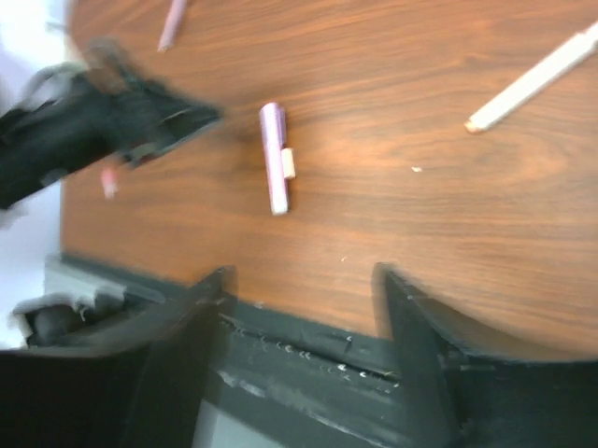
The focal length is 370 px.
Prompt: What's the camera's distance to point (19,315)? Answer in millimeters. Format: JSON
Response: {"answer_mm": 436}

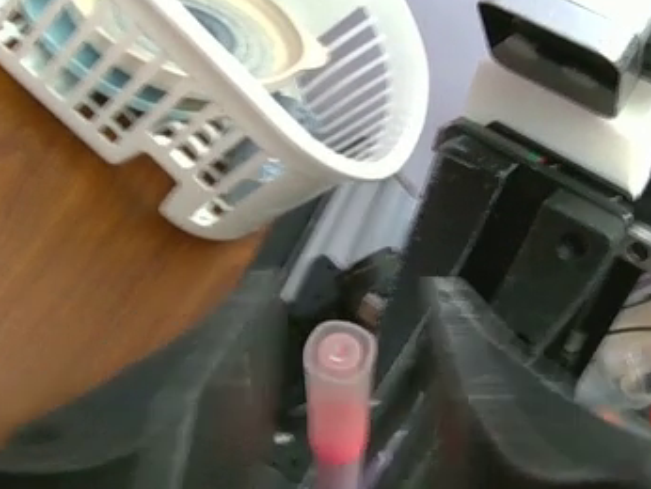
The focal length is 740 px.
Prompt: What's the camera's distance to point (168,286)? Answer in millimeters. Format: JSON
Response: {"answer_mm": 539}

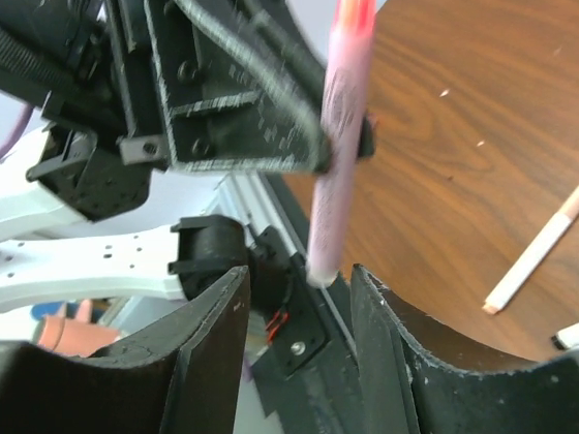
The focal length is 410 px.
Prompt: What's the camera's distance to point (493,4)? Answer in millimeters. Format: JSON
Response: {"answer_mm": 438}

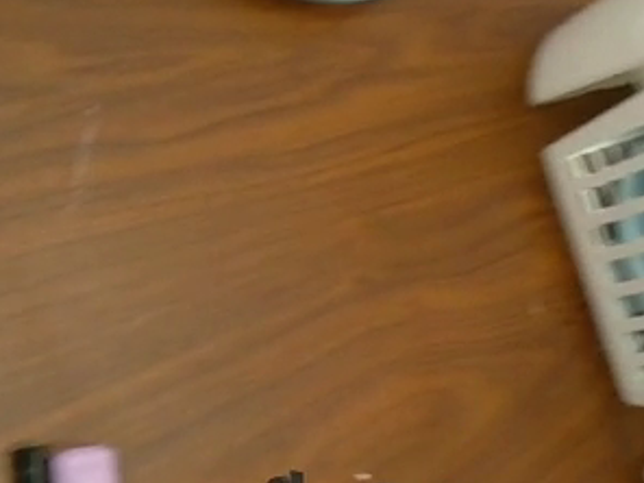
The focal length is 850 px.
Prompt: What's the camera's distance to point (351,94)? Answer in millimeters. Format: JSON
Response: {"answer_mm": 455}

